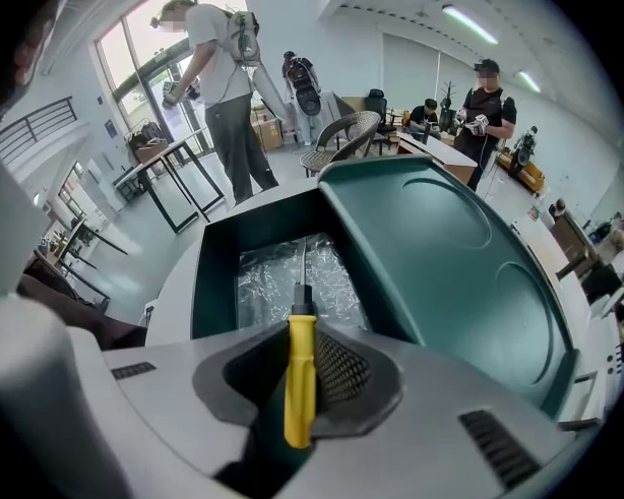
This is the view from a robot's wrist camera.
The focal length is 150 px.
the point at (390, 121) camera distance	268.9 centimeters
camera range to the point at (346, 126)	99.4 centimeters
farther from viewpoint the point at (411, 278) vs the point at (267, 142)	the point at (267, 142)
